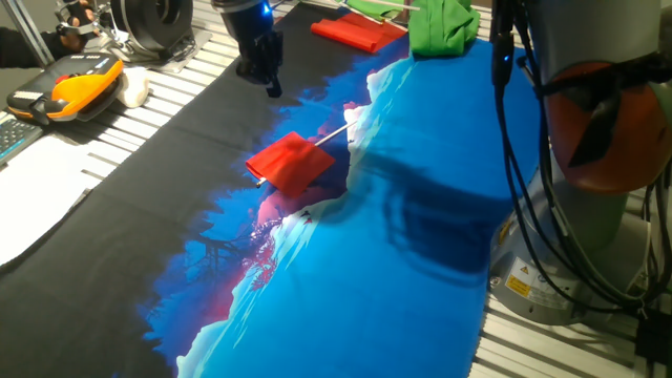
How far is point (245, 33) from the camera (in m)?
0.714
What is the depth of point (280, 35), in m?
0.803
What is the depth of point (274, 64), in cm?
79.8
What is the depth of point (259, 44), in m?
0.748
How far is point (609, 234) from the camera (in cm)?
63.9
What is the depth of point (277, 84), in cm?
82.5
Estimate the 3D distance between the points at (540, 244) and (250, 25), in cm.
51.9
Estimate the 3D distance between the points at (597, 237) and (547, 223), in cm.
6.4
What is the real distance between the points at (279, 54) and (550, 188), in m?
0.473
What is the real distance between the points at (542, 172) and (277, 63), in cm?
45.0
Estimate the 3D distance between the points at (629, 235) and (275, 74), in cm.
58.2
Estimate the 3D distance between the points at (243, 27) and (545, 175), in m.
0.485
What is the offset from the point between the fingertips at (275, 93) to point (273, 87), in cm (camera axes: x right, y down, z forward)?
0.0, -0.6, -2.5
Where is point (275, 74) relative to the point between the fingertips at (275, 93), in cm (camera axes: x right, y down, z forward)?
0.3, -2.9, -2.3
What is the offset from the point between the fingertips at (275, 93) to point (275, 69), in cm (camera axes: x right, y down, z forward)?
0.4, -3.4, -3.4
